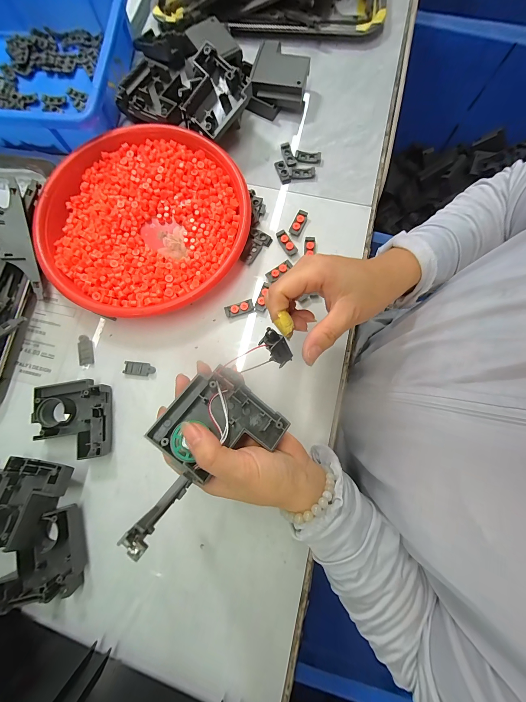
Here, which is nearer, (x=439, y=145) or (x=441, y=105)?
(x=441, y=105)

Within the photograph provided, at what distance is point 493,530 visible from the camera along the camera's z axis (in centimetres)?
14.2

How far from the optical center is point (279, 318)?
208 millimetres

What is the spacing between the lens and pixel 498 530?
141mm

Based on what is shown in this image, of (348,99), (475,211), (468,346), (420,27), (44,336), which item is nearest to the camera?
(468,346)

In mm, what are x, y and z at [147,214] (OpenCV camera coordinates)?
(-148, -174, 344)

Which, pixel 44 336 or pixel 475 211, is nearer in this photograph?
pixel 475 211

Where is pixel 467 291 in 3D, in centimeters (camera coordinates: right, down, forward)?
(15.0, -4.3, 19.7)

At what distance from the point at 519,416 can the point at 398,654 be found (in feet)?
0.749

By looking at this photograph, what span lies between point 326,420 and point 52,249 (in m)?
0.385

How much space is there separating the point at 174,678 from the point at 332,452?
0.261m

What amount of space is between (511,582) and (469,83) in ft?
2.911

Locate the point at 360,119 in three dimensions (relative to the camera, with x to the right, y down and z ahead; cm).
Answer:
(13.9, -33.0, 38.3)

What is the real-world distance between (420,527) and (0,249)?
1.582 feet

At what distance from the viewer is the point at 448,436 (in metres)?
0.174

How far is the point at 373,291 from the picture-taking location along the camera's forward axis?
225 mm

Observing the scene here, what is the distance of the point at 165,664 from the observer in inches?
10.20

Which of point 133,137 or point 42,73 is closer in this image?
point 133,137

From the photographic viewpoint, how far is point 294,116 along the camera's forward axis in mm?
381

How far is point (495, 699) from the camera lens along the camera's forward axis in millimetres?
155

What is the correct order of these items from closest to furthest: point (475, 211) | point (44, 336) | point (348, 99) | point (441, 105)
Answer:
point (475, 211) → point (44, 336) → point (348, 99) → point (441, 105)

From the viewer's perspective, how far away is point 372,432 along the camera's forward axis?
261 mm

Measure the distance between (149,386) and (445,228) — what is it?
0.347m
